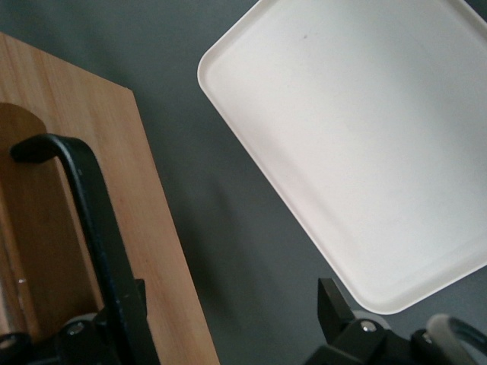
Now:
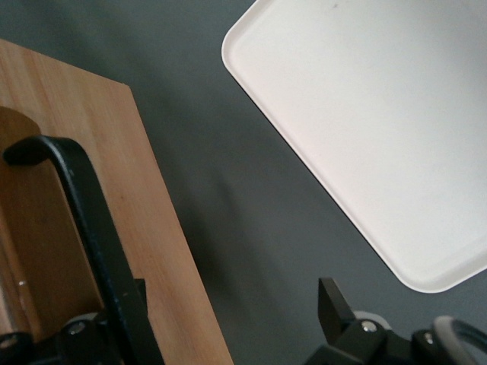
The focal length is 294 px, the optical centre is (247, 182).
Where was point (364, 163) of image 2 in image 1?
[327, 187]
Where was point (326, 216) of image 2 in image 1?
[290, 236]
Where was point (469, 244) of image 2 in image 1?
[421, 268]
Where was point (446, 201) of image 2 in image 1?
[401, 226]
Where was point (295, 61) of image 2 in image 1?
[266, 86]
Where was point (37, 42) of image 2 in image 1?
hidden
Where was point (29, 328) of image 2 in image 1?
on the gripper
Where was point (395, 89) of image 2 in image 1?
[357, 118]
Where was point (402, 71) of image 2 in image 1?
[364, 102]
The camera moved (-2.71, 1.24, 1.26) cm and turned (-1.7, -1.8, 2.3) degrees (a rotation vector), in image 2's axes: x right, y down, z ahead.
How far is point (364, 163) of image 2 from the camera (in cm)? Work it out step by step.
In image 1: (327, 187)
Lens distortion: small
With the camera's turn undone = (327, 187) rotated by (1.7, 1.8, -2.3) degrees = (337, 175)
Disparity in x = 337 - 364 = -27 px
Pixels from centre = 337 - 247 = 90 px
Depth = (focal length * move right - pixels from centre * move ahead) / disparity = (294 * (-2.71) - 90 * 1.26) / (-27) = (-796.74 - 113.4) / (-27) = -910.14 / (-27) = 33.7 cm
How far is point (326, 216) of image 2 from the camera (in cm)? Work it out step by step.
In image 1: (290, 236)
Lens distortion: small
With the camera's turn undone = (290, 236) rotated by (1.7, 1.8, -2.3) degrees = (301, 225)
Disparity in x = 301 - 326 = -25 px
Pixels from centre = 301 - 247 = 54 px
Depth = (focal length * move right - pixels from centre * move ahead) / disparity = (294 * (-2.71) - 54 * 1.26) / (-25) = (-796.74 - 68.04) / (-25) = -864.78 / (-25) = 34.6 cm
